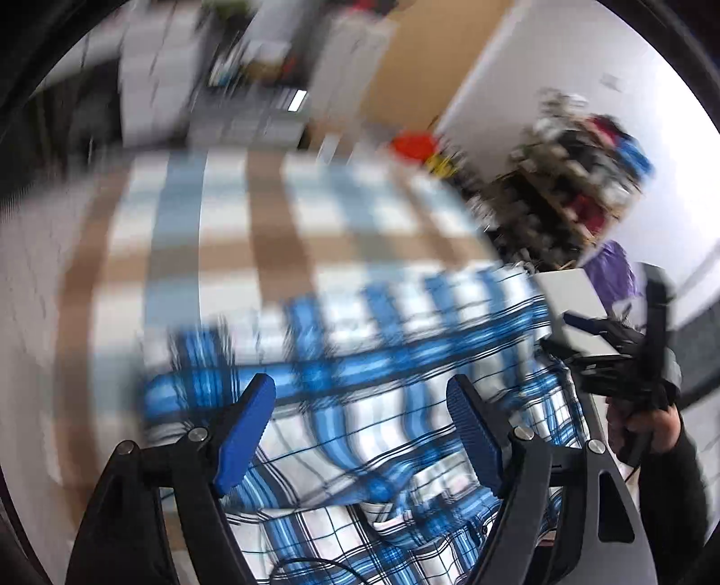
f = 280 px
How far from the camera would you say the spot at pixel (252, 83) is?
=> Depth: 766 mm.
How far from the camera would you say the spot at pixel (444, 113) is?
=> Depth: 1702 mm.
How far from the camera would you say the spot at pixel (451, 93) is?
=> Depth: 1536 mm.
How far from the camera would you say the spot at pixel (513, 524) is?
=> Depth: 39 mm.
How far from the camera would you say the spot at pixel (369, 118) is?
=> Depth: 1610 mm.
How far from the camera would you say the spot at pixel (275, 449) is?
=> Depth: 224 mm.
